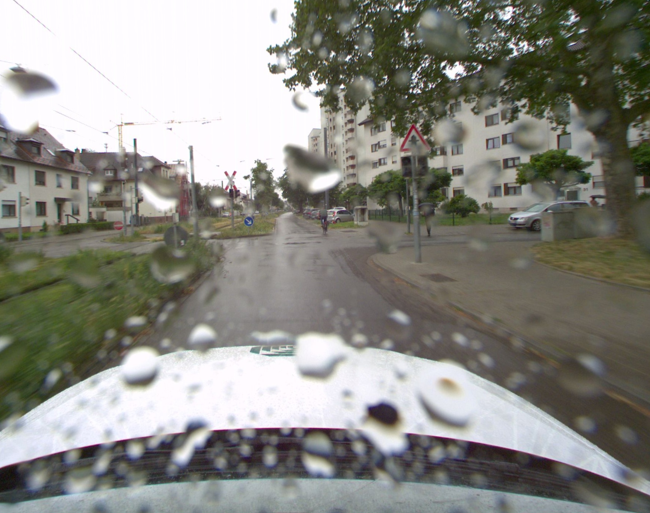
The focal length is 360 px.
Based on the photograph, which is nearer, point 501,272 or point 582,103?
point 501,272

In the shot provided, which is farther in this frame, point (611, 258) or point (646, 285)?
point (611, 258)

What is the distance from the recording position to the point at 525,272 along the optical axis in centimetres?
837

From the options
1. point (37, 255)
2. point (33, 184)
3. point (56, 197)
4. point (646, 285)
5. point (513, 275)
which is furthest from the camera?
point (56, 197)

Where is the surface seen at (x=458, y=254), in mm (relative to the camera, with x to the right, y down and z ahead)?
(3797, -123, 11349)

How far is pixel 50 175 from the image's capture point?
30131mm

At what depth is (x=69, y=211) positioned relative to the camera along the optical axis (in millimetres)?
33554

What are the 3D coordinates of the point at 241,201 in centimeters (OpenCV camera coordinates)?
(-533, -339, 2185)

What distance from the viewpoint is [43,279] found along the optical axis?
7652 millimetres

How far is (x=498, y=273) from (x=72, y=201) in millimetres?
38570

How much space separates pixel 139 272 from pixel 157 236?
1881 cm

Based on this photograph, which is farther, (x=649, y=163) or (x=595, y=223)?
(x=649, y=163)

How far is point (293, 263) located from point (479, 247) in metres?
7.02

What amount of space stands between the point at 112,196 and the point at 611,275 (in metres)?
55.5

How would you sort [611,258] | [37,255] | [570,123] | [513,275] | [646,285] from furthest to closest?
[570,123]
[37,255]
[611,258]
[513,275]
[646,285]

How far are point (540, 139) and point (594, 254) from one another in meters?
36.2

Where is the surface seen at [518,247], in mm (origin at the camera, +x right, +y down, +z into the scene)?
(6231, -401, 12987)

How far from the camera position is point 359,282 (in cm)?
787

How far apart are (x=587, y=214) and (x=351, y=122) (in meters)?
9.02

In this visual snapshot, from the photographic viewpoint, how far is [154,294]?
205 inches

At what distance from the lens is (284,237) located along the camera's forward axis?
2192 centimetres

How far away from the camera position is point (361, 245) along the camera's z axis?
15128mm

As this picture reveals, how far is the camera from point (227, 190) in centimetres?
2197
